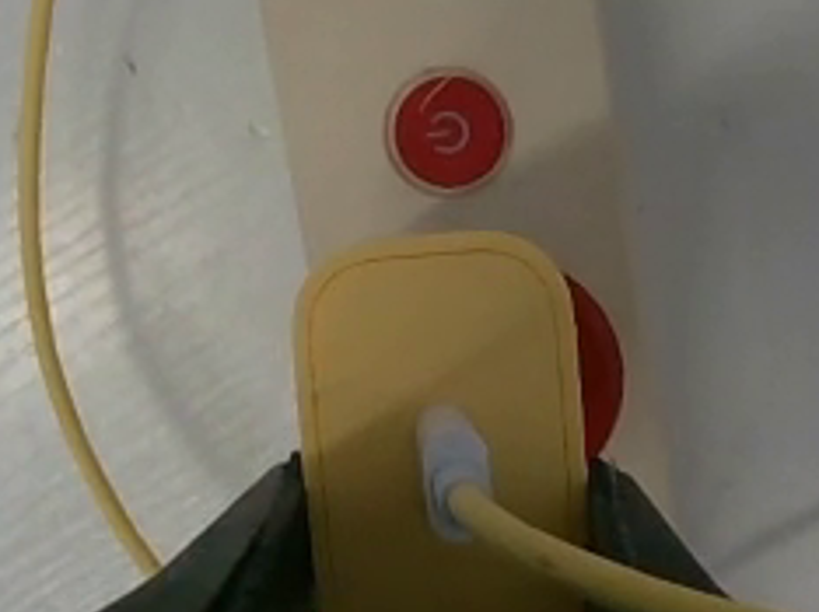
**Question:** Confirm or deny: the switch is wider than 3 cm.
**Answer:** no

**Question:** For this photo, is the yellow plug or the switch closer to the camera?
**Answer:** Looks like the yellow plug.

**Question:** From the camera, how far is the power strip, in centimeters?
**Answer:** Approximately 18.7 cm.

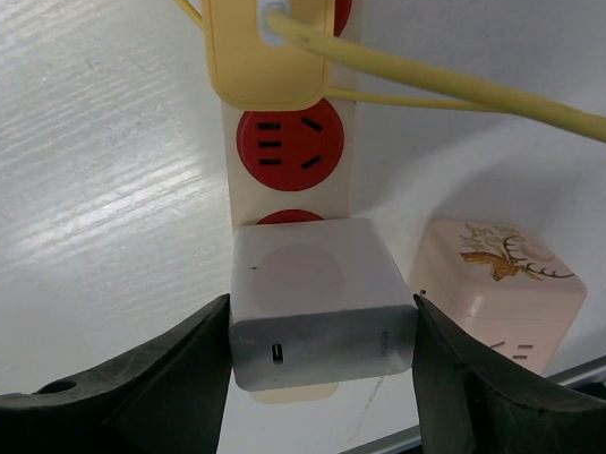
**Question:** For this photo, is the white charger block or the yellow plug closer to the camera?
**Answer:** Looks like the yellow plug.

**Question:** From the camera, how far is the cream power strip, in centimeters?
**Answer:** Approximately 15.4 cm.

